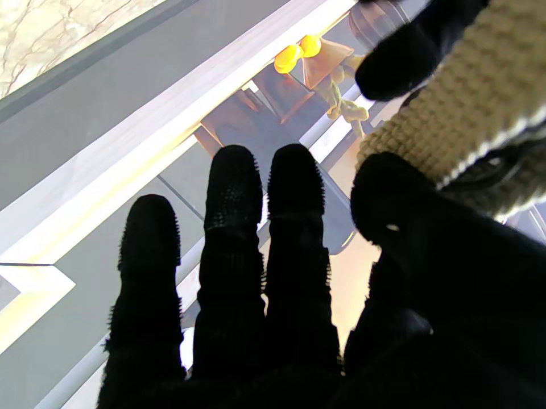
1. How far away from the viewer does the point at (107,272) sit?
The camera is 12.9 in from the point at (107,272).
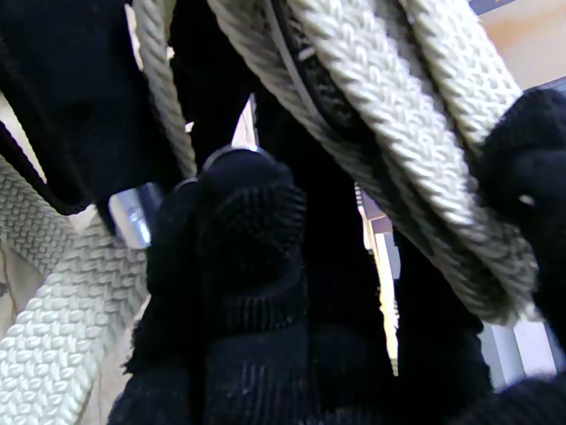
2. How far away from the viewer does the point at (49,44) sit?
The camera is 3.3 in from the point at (49,44).
